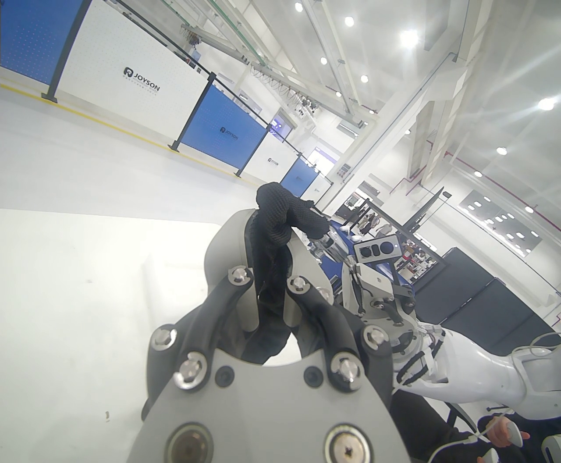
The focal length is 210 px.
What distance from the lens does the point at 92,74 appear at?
84.00 inches

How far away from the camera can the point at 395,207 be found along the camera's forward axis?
20.212 feet

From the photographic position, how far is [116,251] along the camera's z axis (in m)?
0.426

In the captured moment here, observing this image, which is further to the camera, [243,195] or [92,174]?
[243,195]

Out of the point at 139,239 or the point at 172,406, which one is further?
the point at 139,239

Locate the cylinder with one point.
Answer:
(324, 243)

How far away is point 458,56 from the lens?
8.370 feet

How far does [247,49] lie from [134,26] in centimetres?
381.8

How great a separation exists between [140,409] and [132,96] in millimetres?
3371

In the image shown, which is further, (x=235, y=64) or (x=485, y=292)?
(x=235, y=64)

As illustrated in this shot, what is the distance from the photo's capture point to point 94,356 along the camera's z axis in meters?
0.269

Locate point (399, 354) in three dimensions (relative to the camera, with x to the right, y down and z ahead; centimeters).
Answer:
(16.0, 15.4, 25.6)

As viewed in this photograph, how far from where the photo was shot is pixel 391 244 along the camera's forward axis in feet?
0.973

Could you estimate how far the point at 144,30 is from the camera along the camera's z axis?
83.19 inches

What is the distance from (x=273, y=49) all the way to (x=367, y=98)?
9.397ft

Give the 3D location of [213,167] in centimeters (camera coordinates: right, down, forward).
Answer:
(-107.9, -118.5, 380.9)

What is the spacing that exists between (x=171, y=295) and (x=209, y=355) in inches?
14.13

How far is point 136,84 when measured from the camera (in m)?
2.445
